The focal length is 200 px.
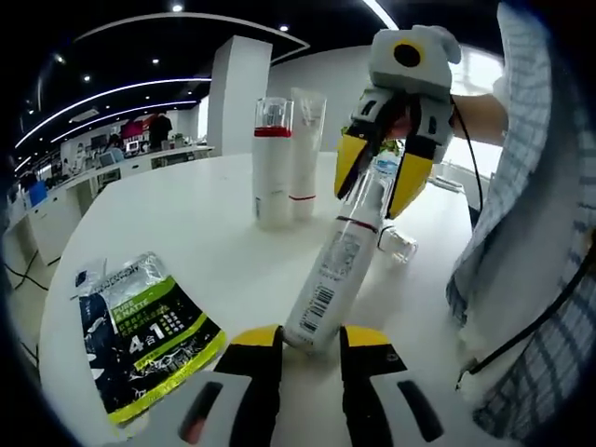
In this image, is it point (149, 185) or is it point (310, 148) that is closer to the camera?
point (310, 148)

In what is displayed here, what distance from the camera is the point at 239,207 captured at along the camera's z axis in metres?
0.316

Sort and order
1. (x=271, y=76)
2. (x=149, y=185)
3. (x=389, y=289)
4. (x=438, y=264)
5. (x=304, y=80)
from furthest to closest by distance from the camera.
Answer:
(x=271, y=76), (x=304, y=80), (x=149, y=185), (x=438, y=264), (x=389, y=289)

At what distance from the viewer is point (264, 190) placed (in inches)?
8.98

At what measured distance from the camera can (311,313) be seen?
10.8cm

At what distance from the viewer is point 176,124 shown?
3.816 meters

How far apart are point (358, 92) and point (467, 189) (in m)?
1.826

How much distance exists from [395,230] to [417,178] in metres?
0.127

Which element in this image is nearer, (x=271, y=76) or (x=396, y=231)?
(x=396, y=231)

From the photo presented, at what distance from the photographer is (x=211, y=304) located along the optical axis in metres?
0.139

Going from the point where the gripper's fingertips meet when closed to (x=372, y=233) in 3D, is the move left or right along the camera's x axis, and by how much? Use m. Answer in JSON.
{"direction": "right", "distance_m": 0.041}

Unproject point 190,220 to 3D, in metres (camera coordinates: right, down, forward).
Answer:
(-0.176, -0.023, 0.262)

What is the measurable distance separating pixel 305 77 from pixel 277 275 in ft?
11.197

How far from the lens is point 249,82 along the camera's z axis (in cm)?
196.7

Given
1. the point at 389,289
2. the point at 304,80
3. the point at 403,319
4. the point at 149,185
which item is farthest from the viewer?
the point at 304,80

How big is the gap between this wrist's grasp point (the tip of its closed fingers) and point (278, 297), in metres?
0.038

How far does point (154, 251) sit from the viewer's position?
183mm

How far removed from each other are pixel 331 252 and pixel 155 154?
2480mm

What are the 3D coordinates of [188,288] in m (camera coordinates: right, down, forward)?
(-0.105, 0.047, 0.149)

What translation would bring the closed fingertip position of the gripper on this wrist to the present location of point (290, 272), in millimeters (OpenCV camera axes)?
(-13, -15, 61)

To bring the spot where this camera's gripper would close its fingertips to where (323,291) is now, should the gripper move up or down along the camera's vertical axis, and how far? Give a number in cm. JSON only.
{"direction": "up", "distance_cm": 1.9}

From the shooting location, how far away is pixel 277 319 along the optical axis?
13.6cm

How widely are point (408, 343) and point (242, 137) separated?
8.932 ft

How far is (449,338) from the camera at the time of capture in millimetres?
118

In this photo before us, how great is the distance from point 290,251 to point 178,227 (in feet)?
0.554

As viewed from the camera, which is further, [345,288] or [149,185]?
[149,185]

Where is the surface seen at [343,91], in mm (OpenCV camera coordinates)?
(519, -2014, 2193)
